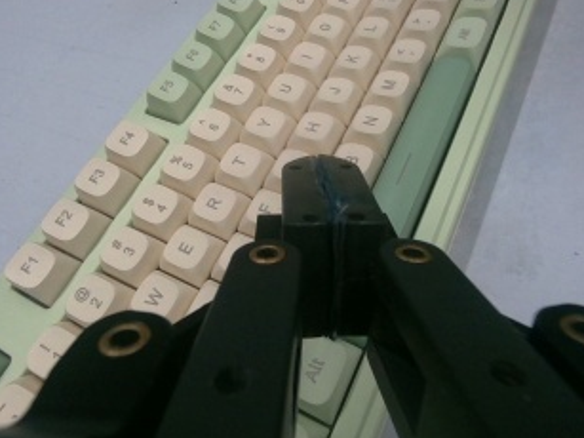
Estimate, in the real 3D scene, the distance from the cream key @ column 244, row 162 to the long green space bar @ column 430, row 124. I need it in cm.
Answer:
6.9 centimeters.
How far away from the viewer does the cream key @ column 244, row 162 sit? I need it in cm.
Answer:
15.2 centimeters.
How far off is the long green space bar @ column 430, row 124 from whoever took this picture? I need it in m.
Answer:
0.148 meters.
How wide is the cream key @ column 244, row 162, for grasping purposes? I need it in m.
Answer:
0.017 meters.
